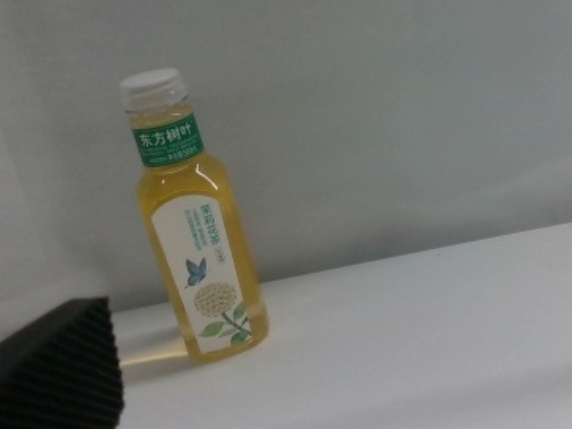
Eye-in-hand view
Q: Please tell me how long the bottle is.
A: I'd say 212 mm.
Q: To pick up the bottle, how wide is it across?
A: Approximately 62 mm.
